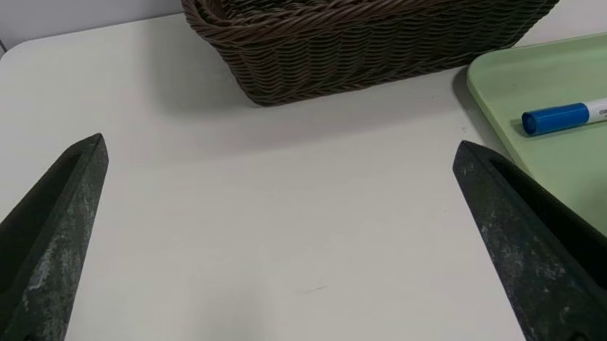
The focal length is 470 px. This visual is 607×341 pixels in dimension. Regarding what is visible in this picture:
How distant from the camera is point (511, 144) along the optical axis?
1.099ft

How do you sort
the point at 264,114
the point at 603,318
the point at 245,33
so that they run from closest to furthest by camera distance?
1. the point at 603,318
2. the point at 245,33
3. the point at 264,114

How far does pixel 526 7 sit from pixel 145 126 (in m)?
0.300

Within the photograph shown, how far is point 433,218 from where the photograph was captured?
1.019ft

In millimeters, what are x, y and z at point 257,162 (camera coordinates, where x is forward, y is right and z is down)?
(349, -35, -6)

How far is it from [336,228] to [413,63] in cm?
15.7

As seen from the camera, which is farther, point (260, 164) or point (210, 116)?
point (210, 116)

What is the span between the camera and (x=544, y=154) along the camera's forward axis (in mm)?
337

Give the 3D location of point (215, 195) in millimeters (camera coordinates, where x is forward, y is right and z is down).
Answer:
(330, -64, 18)

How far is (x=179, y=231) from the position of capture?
0.311 m

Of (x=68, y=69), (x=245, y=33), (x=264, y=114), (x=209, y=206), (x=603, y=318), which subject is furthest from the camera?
(x=68, y=69)

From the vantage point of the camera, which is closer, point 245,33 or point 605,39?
point 245,33

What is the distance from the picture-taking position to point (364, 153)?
0.349 meters

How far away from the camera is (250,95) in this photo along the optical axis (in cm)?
37.8

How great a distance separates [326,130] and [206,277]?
146 millimetres

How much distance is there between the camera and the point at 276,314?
0.892 feet

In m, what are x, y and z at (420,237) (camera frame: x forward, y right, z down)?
(0.302, 0.071, 0.042)

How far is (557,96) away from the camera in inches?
14.68

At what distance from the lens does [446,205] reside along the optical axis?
31.7 cm

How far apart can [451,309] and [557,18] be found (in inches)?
12.12

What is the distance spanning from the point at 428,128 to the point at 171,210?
19.8 centimetres

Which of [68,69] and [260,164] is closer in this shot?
[260,164]

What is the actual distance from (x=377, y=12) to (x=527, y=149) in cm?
14.2
